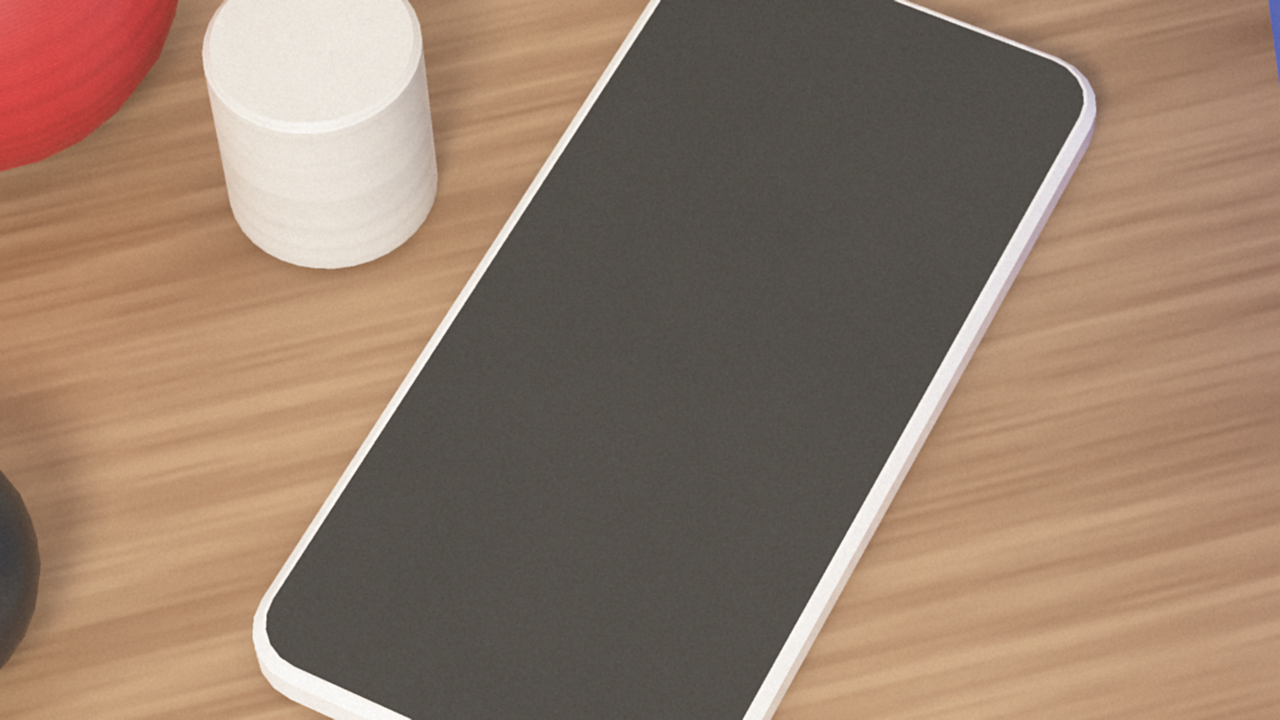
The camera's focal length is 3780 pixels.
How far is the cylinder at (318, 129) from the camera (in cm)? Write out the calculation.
Real size ≈ 3.3 cm
Endpoints: (218, 141), (430, 117)
Size in the image = sqrt((430 - 218)^2 + (141 - 117)^2) = 213 px
Depth = focal length * real size / size in the image = 3780 * 3.3 / 213 = 58.6 cm
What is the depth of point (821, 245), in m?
0.588
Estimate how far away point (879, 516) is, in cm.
56.6
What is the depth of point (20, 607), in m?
0.537
